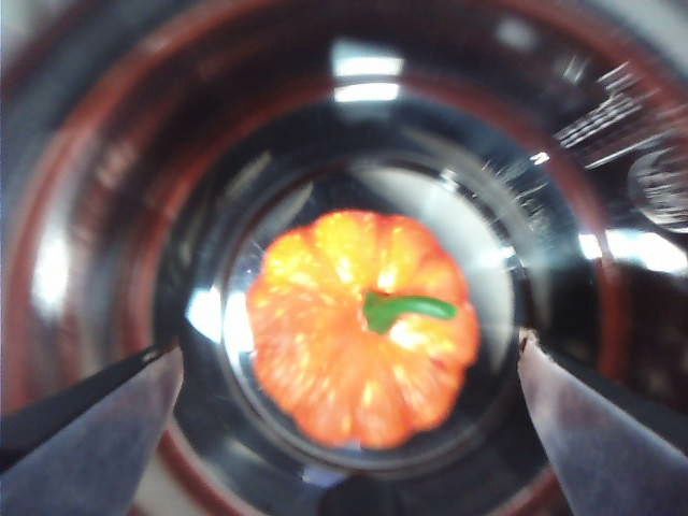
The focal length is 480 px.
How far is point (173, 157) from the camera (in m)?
0.17
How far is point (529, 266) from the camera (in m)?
0.21
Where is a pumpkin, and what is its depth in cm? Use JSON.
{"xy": [361, 314], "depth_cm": 14.5}
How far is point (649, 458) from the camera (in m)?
0.07
